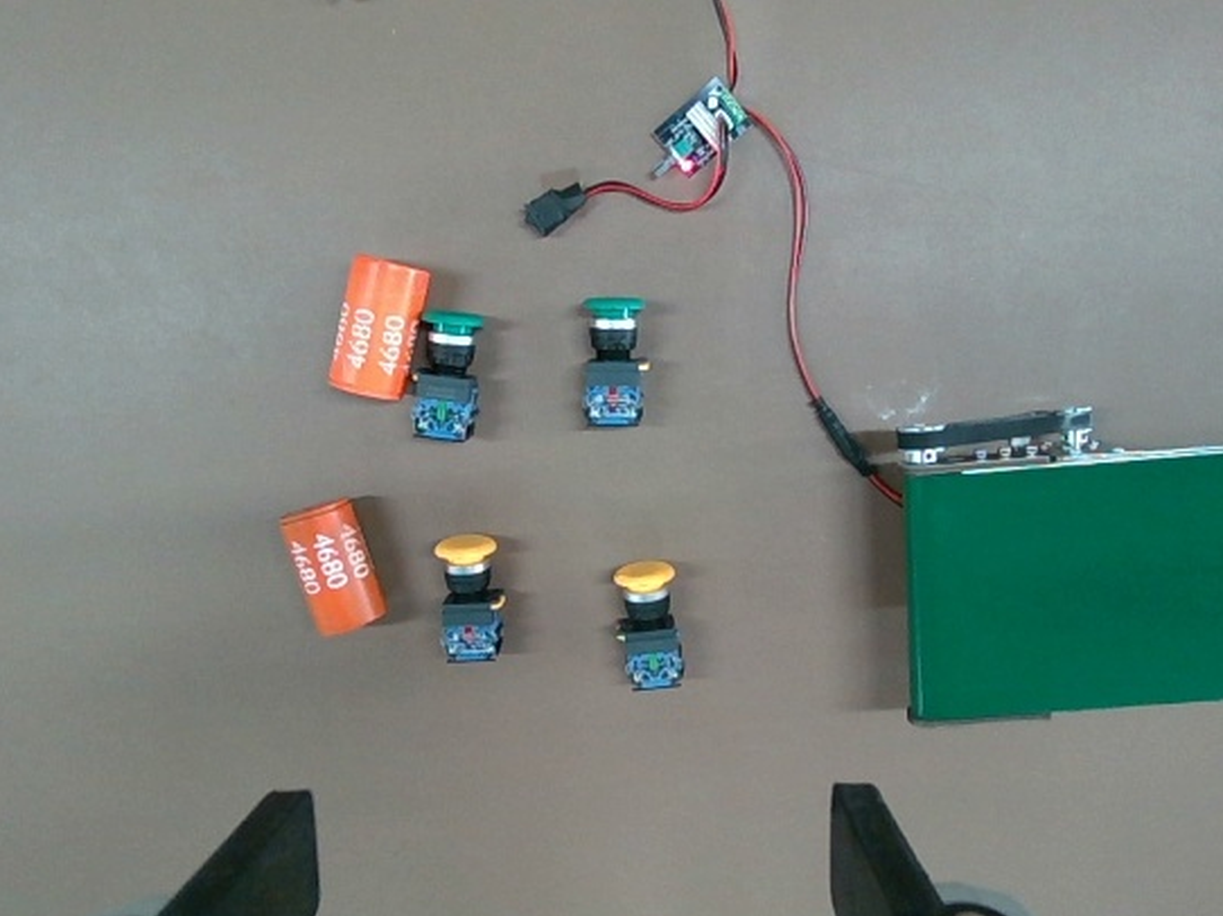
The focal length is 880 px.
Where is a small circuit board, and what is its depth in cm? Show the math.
Pixel: (689, 134)
Opposite edges: (654, 169), (734, 100)
Apparent span = sqrt((734 - 654)^2 + (169 - 100)^2) = 106 px
True span: about 6.2 cm
Distance from the camera = focal length * true span / apparent span = 880 * 6.2 / 106 = 51.5 cm
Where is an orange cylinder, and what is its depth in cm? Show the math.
Pixel: (328, 551)
Opposite edges: (313, 508), (355, 628)
Apparent span = sqrt((355 - 313)^2 + (628 - 508)^2) = 127 px
True span: about 7.9 cm
Distance from the camera = focal length * true span / apparent span = 880 * 7.9 / 127 = 54.7 cm
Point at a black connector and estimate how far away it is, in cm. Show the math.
Pixel: (553, 206)
Opposite edges: (532, 227), (577, 183)
Apparent span = sqrt((577 - 532)^2 + (227 - 183)^2) = 63 px
True span: about 3.9 cm
Distance from the camera = focal length * true span / apparent span = 880 * 3.9 / 63 = 54.5 cm
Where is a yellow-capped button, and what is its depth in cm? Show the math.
Pixel: (463, 551)
Opposite edges: (434, 550), (495, 550)
Apparent span = 495 - 434 = 61 px
True span: about 3.8 cm
Distance from the camera = focal length * true span / apparent span = 880 * 3.8 / 61 = 54.8 cm
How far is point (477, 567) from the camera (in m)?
0.55
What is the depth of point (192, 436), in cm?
57.2
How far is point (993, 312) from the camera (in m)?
0.55
